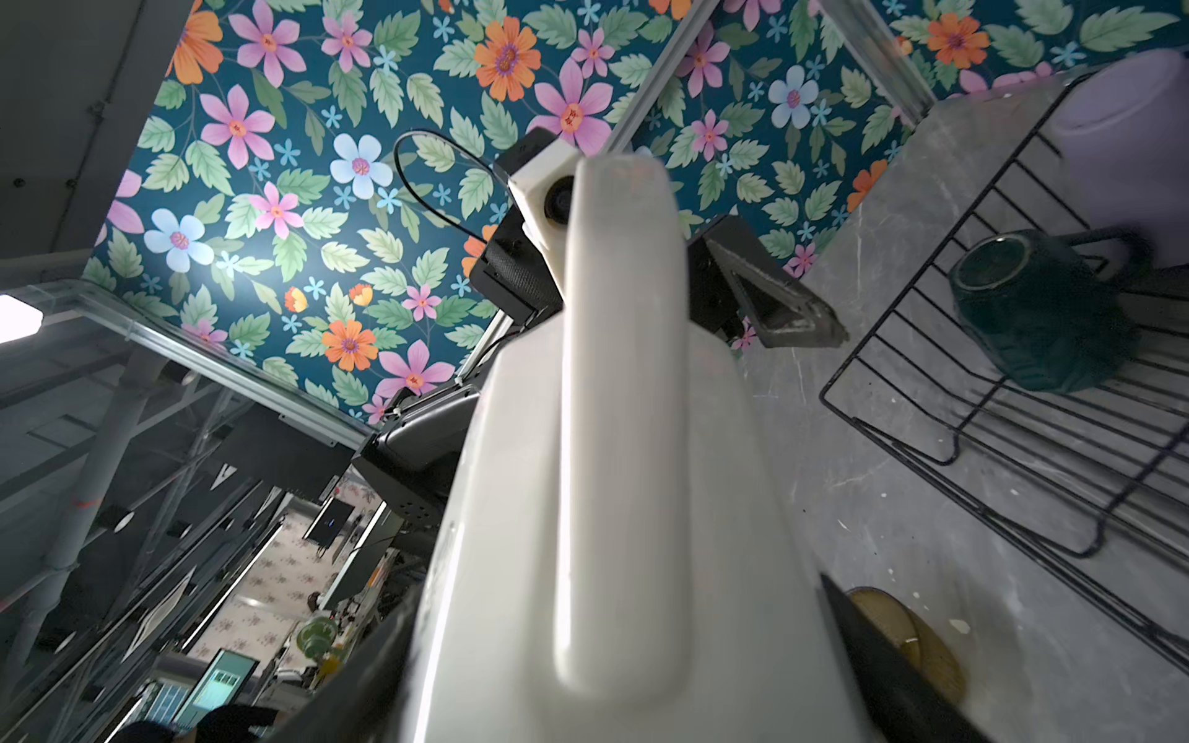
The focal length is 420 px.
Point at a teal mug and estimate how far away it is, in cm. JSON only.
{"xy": [1046, 321], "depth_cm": 29.3}
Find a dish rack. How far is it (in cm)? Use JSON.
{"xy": [1067, 470], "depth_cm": 32.3}
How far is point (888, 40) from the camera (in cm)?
66.6
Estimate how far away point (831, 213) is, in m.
0.785
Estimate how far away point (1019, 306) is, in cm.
29.3
